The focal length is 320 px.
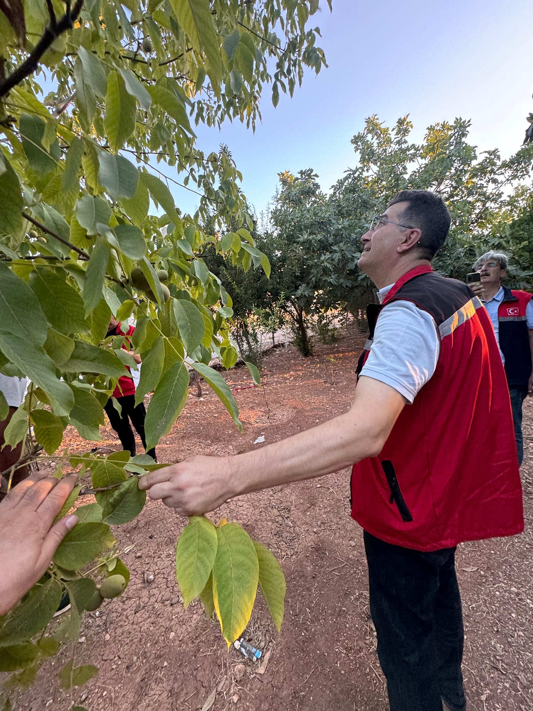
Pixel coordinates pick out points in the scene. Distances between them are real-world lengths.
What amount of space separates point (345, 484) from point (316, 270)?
6.43m

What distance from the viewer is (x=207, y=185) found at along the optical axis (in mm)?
3039

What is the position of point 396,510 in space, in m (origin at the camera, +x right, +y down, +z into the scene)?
(0.56, 0.66, 1.37)

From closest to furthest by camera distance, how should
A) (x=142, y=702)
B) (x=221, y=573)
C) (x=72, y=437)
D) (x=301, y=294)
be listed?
1. (x=221, y=573)
2. (x=142, y=702)
3. (x=72, y=437)
4. (x=301, y=294)

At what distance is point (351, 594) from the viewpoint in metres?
2.43

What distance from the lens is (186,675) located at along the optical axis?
1.92 m

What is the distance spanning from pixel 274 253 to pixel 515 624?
30.6 feet

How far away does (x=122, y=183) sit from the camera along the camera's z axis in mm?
592

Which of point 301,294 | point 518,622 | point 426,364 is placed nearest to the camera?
point 426,364

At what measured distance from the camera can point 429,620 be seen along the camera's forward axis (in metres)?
1.39

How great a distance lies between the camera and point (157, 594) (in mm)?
2461

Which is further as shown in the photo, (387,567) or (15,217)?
(387,567)

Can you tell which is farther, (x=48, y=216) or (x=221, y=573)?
(x=48, y=216)

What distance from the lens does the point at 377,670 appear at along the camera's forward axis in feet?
6.45

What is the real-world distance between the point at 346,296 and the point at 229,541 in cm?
911

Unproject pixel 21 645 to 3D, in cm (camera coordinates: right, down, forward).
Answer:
(-57, 68, 75)

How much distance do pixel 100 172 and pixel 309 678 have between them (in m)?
2.69

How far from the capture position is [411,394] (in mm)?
1068

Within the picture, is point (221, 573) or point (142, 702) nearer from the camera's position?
point (221, 573)

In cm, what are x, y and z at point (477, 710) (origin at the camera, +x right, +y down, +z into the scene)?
(115, 193, 174)

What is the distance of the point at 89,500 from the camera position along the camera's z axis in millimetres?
3709

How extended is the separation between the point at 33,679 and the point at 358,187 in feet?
37.2

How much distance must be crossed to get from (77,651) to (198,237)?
2.79 meters
